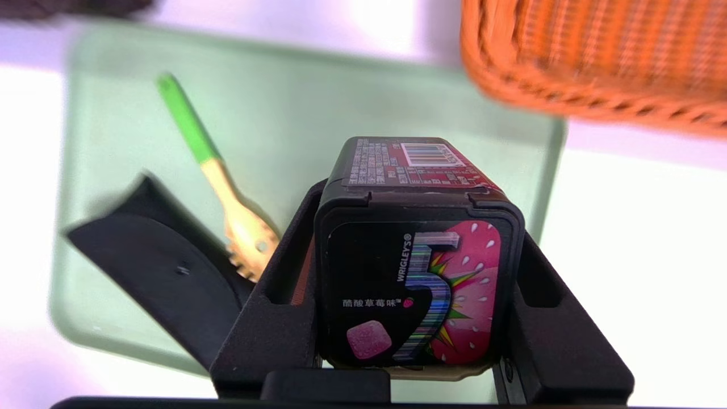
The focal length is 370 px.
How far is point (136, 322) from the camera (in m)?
0.313
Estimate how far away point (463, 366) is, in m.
0.080
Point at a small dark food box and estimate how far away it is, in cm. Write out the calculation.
Pixel: (420, 225)
Endpoints: (317, 254), (517, 261)
Apparent size = √((517 - 317)² + (261 - 254)²) = 200 px
Actual size ≈ 3.9 cm
Depth = focal length · actual size / apparent size = 370 · 3.9 / 200 = 7.2 cm
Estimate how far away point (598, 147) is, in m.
0.262
